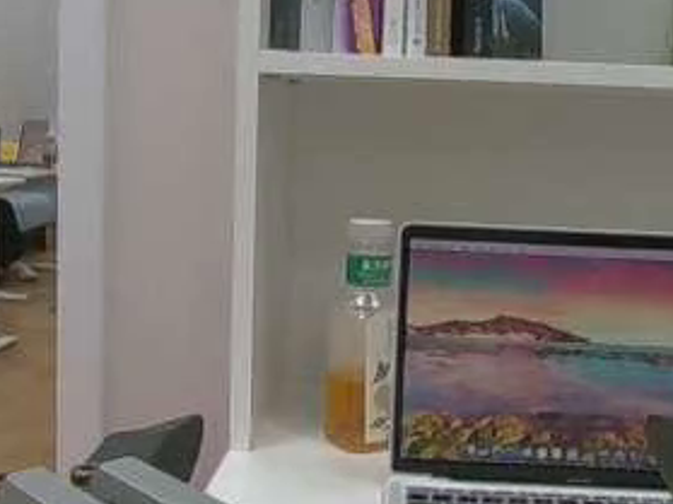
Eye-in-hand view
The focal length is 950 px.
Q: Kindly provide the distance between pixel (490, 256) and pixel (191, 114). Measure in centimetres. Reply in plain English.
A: The 3D distance between pixel (490, 256) and pixel (191, 114) comes to 45.2 centimetres.
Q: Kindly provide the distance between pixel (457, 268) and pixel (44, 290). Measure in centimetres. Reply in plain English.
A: The 3D distance between pixel (457, 268) and pixel (44, 290) comes to 313.4 centimetres.
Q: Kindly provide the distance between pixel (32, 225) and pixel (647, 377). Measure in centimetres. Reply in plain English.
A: The 3D distance between pixel (32, 225) and pixel (647, 377) comes to 535.8 centimetres.
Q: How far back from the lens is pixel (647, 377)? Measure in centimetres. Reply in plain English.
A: The distance from the camera to pixel (647, 377) is 71.3 centimetres.
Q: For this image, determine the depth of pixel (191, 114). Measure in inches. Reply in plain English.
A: The camera sees pixel (191, 114) at a depth of 40.6 inches.
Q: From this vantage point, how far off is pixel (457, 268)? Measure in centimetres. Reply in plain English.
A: Pixel (457, 268) is at a depth of 70.8 centimetres.
